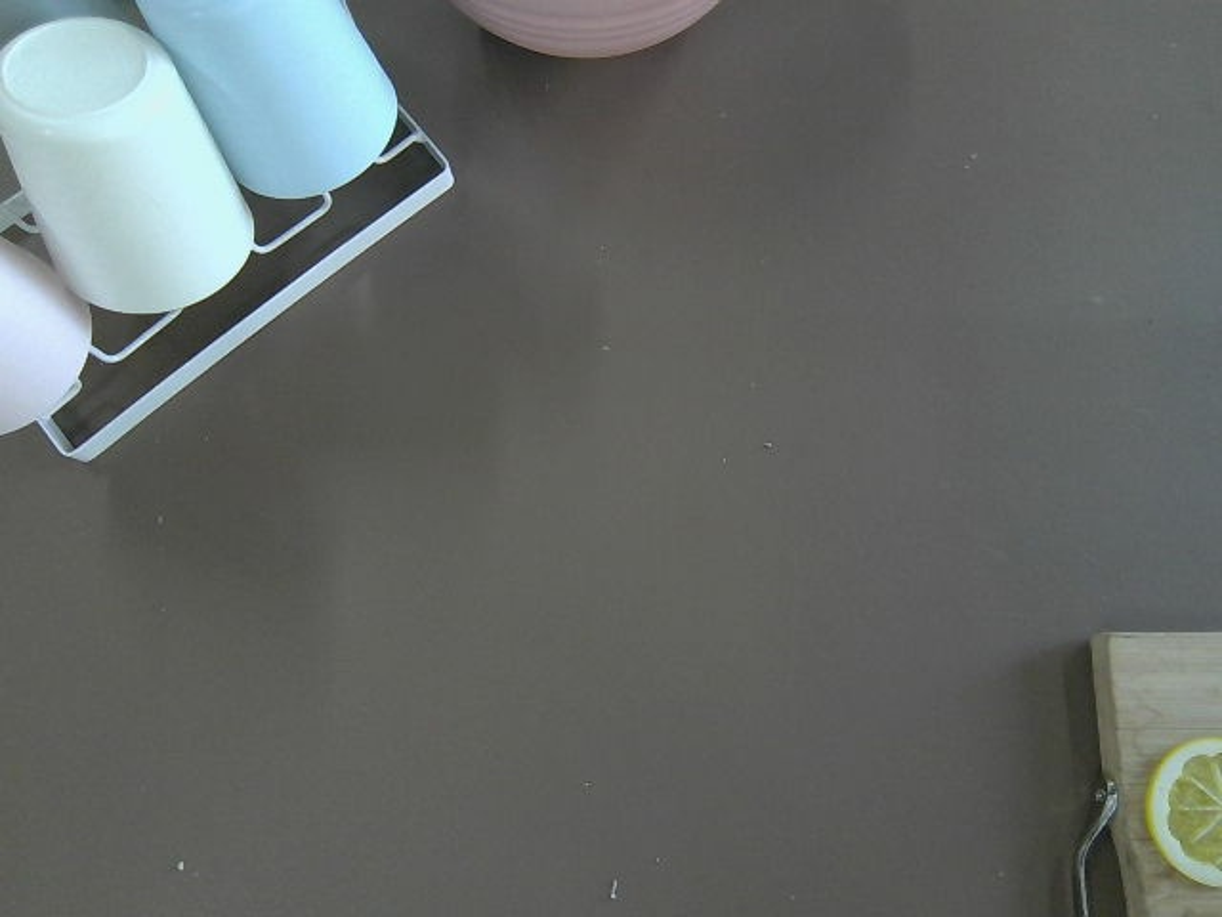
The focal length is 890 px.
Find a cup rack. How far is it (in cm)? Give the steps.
Position in the image: (260, 312)
Edges: (40, 425), (424, 132)
Span in pixels = √((424 - 40)² + (425 - 132)²) = 483 px
Real span ≈ 23.0 cm
Depth = focal length · real span / span in pixels = 890 · 23.0 / 483 = 42.4 cm
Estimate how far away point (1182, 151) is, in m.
0.45
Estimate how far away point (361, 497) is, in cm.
41.5
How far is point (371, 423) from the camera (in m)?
0.42
